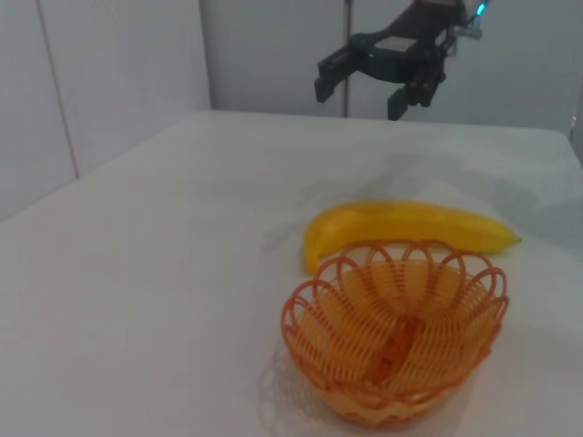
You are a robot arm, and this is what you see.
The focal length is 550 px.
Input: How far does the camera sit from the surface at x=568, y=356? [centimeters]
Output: 36.5 centimeters.
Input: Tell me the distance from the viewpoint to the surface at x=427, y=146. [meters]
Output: 0.745 meters.
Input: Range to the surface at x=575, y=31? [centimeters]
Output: 77.2 centimeters.
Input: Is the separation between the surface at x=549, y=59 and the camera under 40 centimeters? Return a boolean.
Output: False
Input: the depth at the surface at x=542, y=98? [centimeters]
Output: 82.1 centimeters.
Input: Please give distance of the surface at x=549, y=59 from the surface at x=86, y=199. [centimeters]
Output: 65.6 centimeters.
